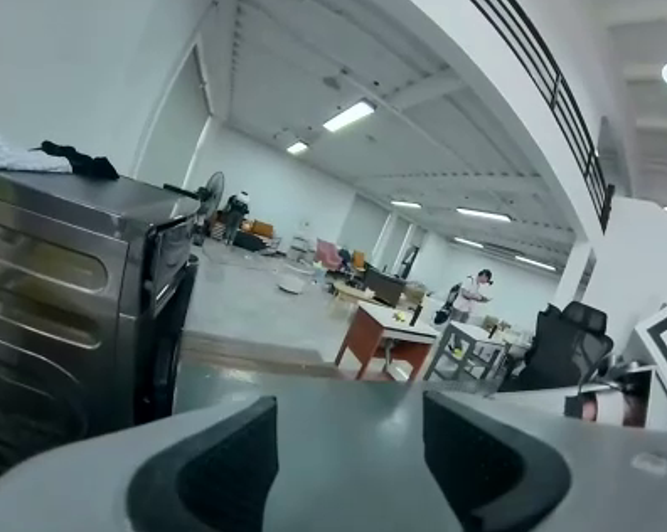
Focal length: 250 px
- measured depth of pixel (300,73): 276 cm
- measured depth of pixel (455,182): 394 cm
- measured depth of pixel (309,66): 257 cm
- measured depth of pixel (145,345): 37 cm
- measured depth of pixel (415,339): 185 cm
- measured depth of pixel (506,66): 148 cm
